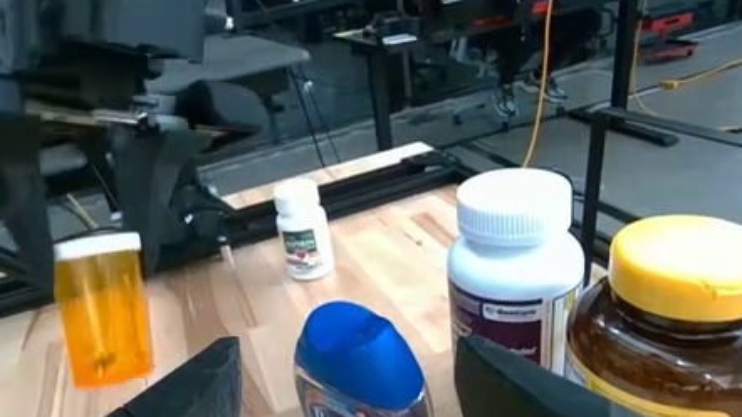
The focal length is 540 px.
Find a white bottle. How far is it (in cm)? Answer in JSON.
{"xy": [517, 263], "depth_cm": 24.2}
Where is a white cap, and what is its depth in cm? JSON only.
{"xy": [514, 211], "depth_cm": 23.5}
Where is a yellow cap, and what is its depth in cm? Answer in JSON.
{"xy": [692, 264], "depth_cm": 16.7}
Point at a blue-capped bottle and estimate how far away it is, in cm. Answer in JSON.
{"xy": [360, 382], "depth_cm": 23.2}
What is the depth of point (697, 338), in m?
0.170
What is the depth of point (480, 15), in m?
2.153
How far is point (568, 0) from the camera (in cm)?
229.1
